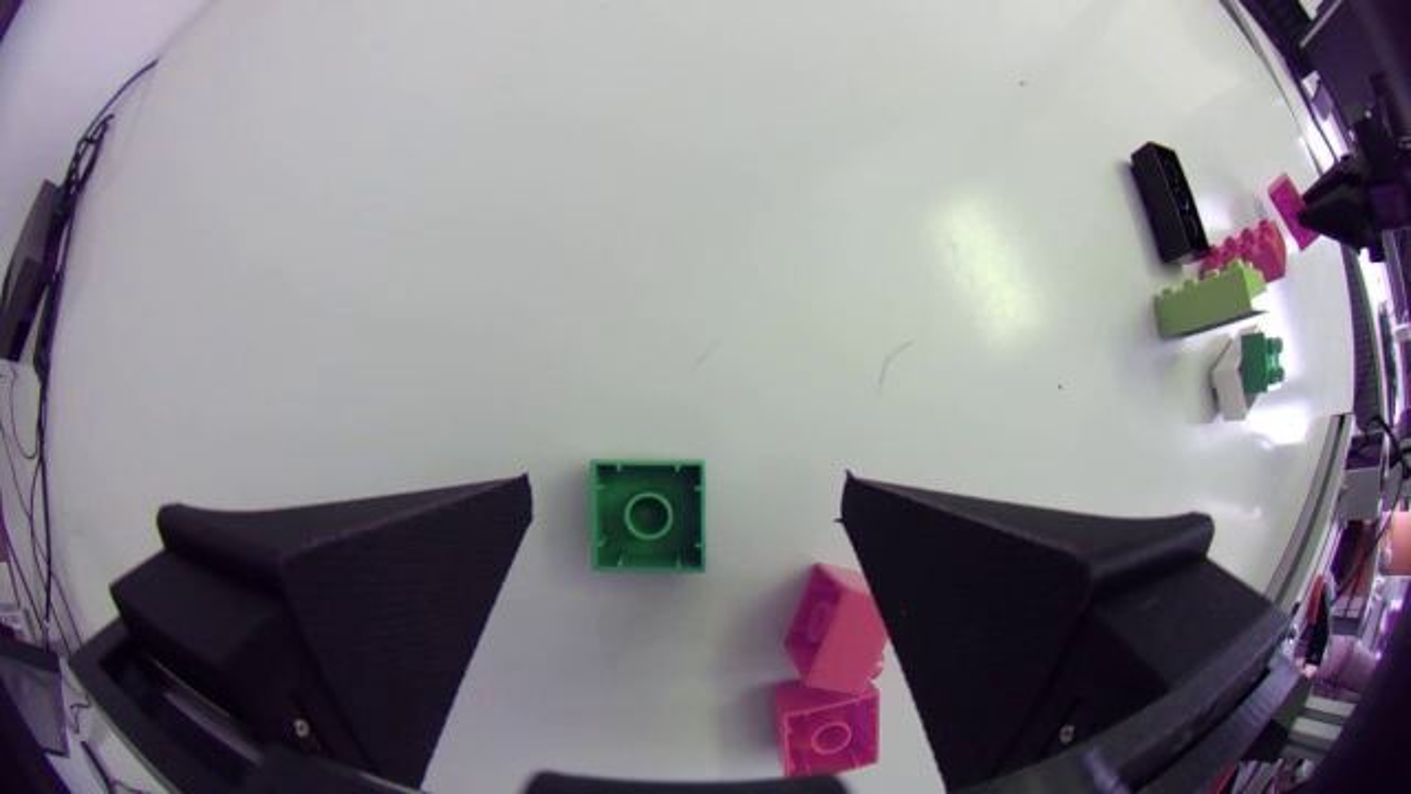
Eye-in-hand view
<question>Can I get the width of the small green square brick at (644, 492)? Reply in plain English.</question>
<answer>The small green square brick at (644, 492): about 1.2 inches.</answer>
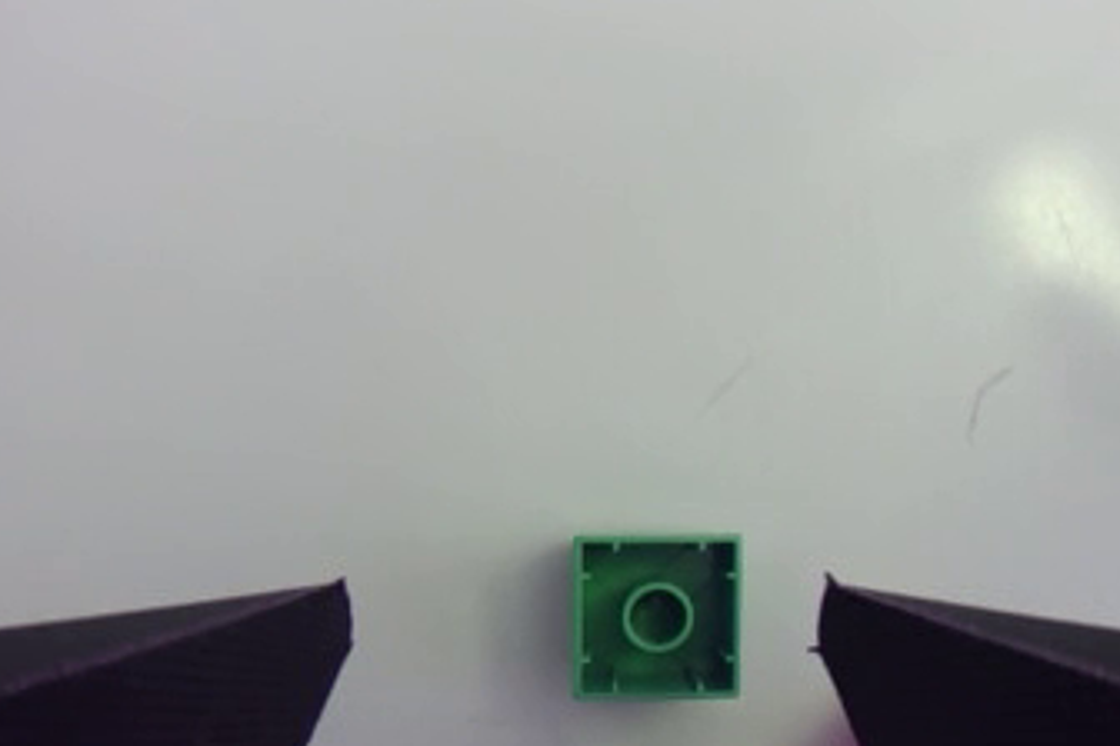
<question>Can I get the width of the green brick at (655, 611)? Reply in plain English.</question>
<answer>The green brick at (655, 611): about 1.2 inches.</answer>
